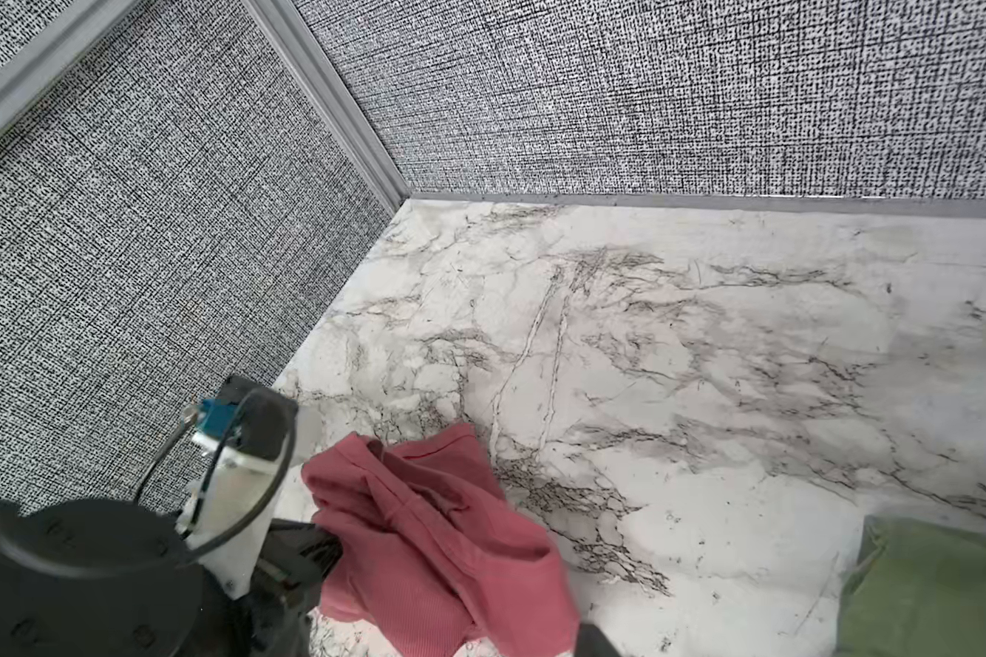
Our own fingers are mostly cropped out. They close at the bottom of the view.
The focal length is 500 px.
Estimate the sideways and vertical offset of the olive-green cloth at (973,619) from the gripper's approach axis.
right by 8.7 in / down by 3.5 in
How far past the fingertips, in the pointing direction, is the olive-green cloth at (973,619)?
2.9 in
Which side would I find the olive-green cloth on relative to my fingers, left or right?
right
